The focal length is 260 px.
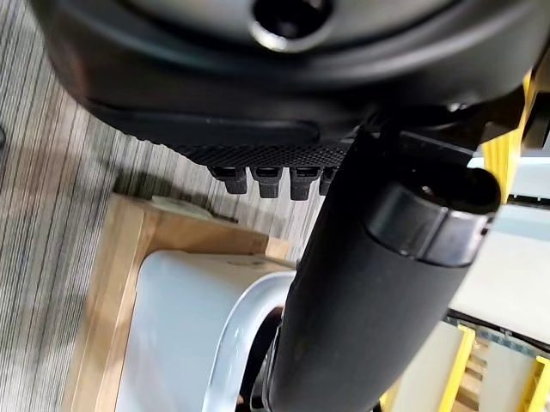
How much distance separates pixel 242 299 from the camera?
10.08 inches

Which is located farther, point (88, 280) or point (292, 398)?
point (88, 280)

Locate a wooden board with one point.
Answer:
(112, 283)

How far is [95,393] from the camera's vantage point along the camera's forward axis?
457 millimetres

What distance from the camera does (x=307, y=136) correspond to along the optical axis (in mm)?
63

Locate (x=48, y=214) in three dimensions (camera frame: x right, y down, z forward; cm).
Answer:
(-44.4, -0.6, 48.4)

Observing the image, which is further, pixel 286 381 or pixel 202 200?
pixel 202 200

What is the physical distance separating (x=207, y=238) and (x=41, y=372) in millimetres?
429

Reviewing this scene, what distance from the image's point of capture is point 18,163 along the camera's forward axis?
44.3 cm

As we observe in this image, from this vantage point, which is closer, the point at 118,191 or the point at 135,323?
the point at 135,323

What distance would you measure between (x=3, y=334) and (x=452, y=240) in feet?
2.345

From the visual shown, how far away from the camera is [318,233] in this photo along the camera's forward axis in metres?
0.067

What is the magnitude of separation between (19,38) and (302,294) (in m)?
0.641

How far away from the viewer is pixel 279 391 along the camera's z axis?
0.269 ft

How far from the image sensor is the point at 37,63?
43.4cm

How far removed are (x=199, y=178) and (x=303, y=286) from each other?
0.663 m

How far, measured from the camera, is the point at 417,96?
1.92 inches

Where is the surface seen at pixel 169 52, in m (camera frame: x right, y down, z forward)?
(-0.020, -0.028, 0.044)
